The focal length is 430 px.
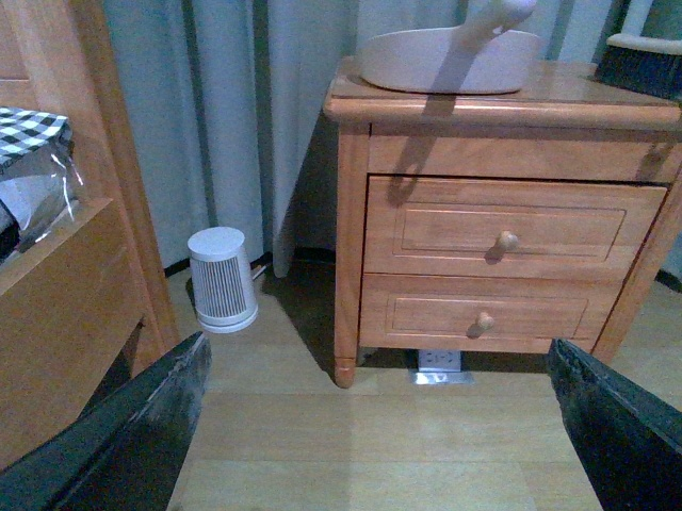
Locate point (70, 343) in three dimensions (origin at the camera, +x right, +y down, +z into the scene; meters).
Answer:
(-0.256, 0.078, 0.400)

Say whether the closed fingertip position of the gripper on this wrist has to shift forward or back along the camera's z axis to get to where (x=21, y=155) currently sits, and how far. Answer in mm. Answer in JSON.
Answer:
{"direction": "forward", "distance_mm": 280}

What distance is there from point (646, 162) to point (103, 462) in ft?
2.040

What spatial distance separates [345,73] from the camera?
0.633 metres

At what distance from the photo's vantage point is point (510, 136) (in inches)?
19.51

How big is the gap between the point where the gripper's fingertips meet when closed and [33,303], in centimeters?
36.4

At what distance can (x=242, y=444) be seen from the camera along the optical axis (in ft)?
2.145

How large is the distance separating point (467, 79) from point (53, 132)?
0.441 m

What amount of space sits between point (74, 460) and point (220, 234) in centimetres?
82.2

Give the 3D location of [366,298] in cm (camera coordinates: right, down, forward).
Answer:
(3.8, 5.6, 64.2)

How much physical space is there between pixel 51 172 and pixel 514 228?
0.542 meters

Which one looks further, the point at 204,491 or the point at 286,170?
the point at 286,170

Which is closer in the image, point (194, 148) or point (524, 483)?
point (524, 483)

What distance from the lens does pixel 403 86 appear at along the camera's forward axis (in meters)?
0.502

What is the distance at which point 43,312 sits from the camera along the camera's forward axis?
1.189 ft

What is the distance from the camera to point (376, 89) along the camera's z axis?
0.513 meters

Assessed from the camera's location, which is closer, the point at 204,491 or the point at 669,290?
the point at 204,491

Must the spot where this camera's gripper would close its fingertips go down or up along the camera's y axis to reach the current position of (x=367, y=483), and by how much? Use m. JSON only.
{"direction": "down", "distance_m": 0.296}

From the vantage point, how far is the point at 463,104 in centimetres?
46.8

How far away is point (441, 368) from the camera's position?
2.530 feet

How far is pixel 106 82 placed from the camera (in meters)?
0.455

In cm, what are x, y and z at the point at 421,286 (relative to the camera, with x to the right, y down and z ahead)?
(11.8, 3.7, 62.2)

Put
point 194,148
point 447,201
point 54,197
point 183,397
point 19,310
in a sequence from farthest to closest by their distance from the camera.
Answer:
1. point 194,148
2. point 447,201
3. point 54,197
4. point 19,310
5. point 183,397

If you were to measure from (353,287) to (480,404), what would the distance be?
0.309m

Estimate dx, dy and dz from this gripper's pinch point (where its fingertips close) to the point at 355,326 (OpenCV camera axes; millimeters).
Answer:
(14, 80, 562)

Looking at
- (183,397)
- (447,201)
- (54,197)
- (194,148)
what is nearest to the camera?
(183,397)

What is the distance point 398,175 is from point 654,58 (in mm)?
353
